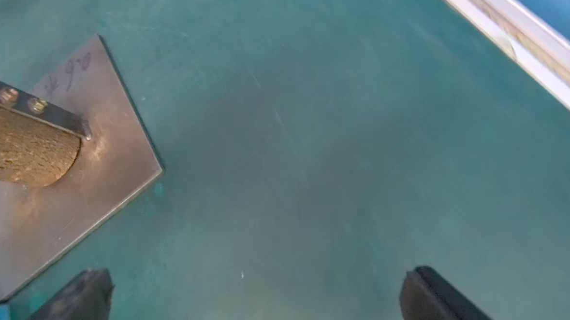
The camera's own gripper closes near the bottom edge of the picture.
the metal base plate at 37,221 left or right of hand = left
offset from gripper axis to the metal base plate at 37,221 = left 0.162 m; down 0.091 m
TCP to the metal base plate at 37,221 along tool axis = 0.125 m
